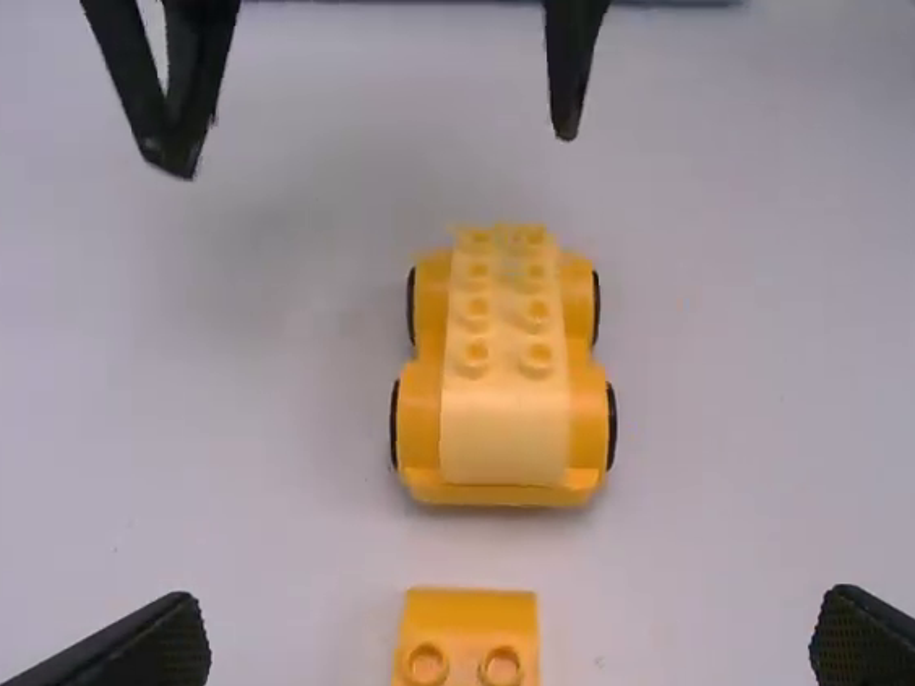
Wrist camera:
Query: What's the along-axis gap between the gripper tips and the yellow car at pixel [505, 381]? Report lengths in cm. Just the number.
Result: 7.3
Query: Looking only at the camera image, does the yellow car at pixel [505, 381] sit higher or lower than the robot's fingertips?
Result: higher
